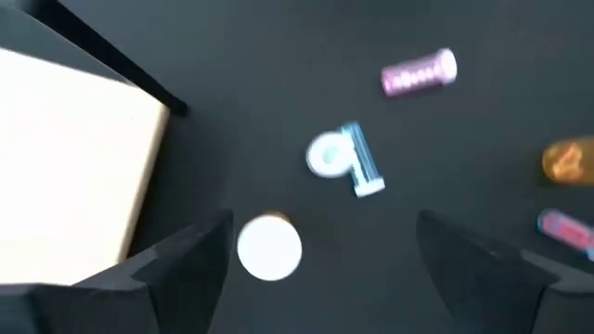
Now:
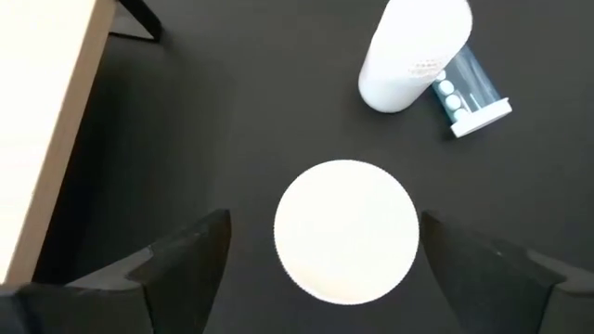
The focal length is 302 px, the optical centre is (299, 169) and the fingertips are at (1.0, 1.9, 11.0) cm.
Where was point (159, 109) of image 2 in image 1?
[187, 161]
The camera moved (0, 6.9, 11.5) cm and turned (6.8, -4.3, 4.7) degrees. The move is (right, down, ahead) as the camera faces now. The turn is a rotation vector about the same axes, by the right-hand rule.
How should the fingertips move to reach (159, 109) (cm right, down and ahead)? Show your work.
In image 1: (187, 161)
Lens distortion: small
With the camera's turn undone = (187, 161) rotated by (-6.8, 4.3, -4.7) degrees = (213, 205)
Disparity in y = 205 - 109 = 96 px
Pixels from centre = 205 - 169 = 36 px
Depth = (focal length * move down - pixels from centre * move ahead) / disparity = (302 * 6.9 - 36 * 11.5) / 96 = (2083.8 - 414) / 96 = 1669.8 / 96 = 17.4 cm
Right of the camera = (x - centre x) * depth / focal length = (159 - 299) * 17.4 / 302 = -8.1 cm
Down from the camera = (y - centre y) * depth / focal length = (109 - 169) * 17.4 / 302 = -3.5 cm
From the fingertips = (right, down, depth) - fingertips = (-8.1, -3.5, 17.4) - (1.0, 1.9, 11.0) = (-9.1, -5.4, 6.4) cm
Between the fingers? no
